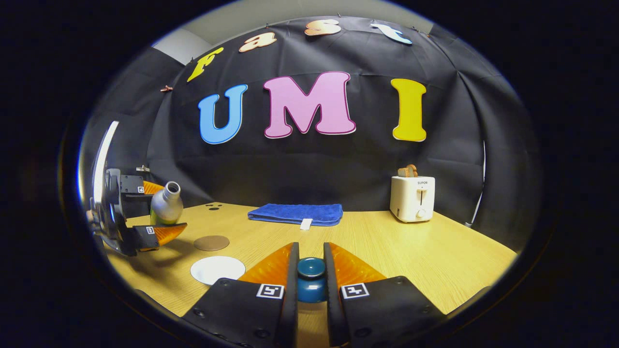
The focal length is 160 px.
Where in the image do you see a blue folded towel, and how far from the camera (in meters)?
(295, 213), 0.593 meters

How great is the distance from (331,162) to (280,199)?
31.7 cm

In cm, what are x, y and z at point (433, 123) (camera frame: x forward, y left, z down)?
(45.9, -51.2, -26.2)

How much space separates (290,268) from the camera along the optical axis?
9.1 centimetres

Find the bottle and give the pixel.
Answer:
(166, 207)

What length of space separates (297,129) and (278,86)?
0.266 m

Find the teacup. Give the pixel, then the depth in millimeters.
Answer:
(312, 289), 80 millimeters

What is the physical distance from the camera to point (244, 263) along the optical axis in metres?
0.248

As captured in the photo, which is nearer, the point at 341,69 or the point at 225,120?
the point at 341,69

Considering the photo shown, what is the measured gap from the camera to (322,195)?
68.8cm

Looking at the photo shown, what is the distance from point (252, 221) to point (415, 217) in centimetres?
58.6

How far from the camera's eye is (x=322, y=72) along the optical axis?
532 mm

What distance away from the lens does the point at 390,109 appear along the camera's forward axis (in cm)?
50.4

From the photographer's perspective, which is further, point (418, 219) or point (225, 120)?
point (225, 120)

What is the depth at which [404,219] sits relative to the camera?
16.64 inches

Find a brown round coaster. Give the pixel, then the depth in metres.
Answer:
(211,242), 0.320 metres

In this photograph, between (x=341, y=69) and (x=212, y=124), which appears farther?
(x=212, y=124)

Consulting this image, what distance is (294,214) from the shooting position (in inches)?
23.38

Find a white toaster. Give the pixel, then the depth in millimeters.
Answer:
(412, 198), 399 millimeters

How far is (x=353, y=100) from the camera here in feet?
1.755

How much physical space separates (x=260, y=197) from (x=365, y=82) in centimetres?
78.8

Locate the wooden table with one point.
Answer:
(435, 261)

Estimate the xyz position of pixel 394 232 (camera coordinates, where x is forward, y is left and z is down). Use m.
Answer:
(0.381, -0.244, 0.179)
